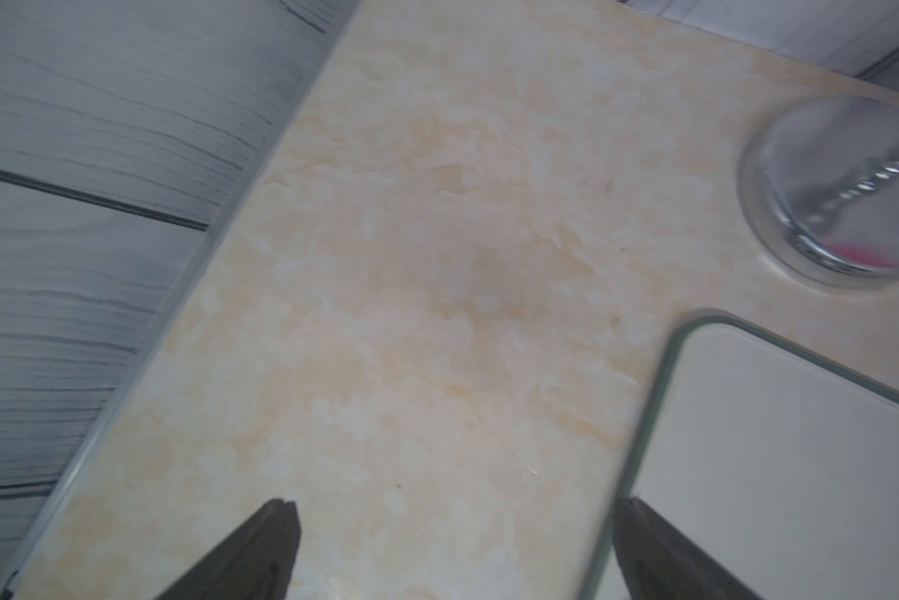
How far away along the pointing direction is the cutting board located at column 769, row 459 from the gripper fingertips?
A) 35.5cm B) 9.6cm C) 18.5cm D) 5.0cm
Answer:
B)
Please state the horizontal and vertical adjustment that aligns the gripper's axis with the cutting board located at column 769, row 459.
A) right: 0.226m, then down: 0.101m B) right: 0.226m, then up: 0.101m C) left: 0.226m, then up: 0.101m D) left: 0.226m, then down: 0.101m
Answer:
A)
